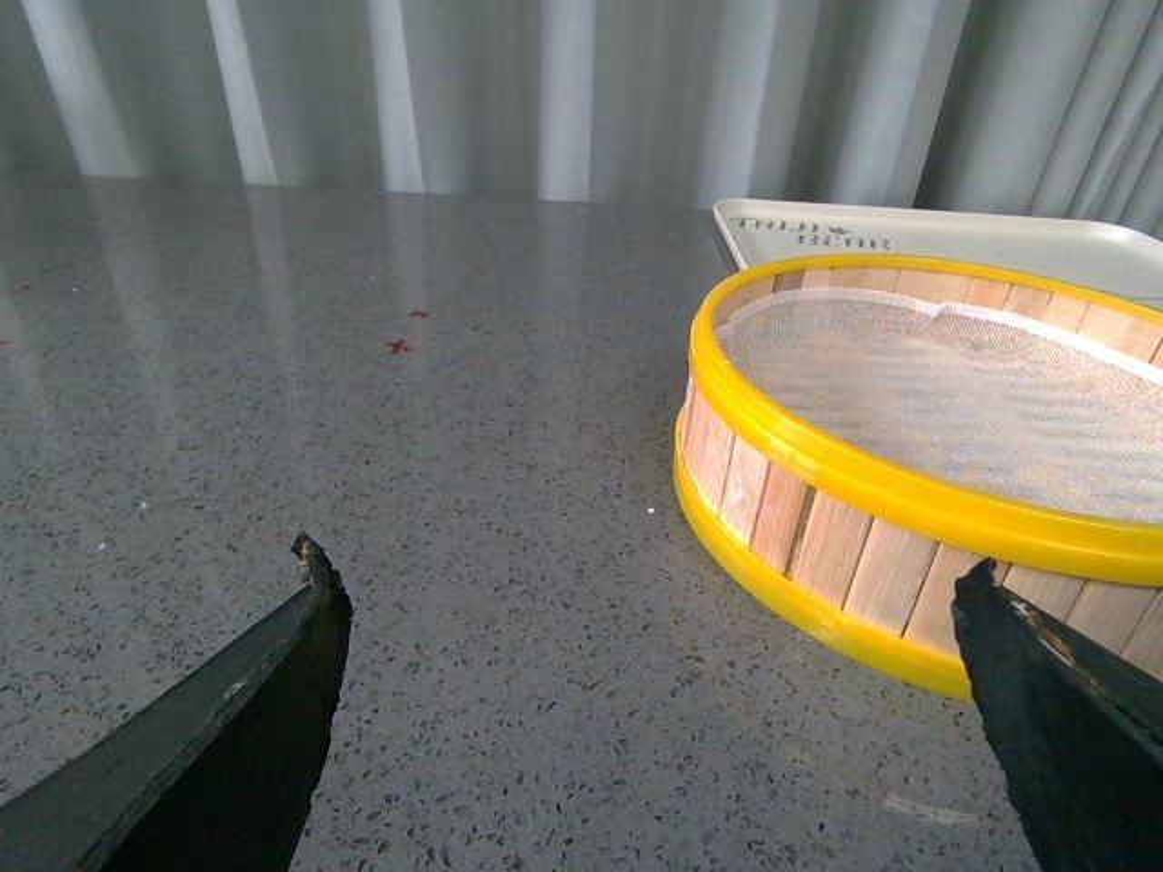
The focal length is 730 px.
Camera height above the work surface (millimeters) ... 177
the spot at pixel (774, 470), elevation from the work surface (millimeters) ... 52
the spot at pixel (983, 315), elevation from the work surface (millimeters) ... 47
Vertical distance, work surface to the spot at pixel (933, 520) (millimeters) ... 60
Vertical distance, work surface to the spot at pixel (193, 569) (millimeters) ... 0
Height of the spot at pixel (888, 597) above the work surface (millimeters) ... 29
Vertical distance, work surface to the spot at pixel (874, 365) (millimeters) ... 32
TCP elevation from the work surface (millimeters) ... 105
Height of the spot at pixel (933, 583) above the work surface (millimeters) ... 39
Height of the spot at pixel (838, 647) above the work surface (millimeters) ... 0
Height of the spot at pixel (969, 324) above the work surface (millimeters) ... 42
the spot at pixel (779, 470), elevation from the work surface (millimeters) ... 53
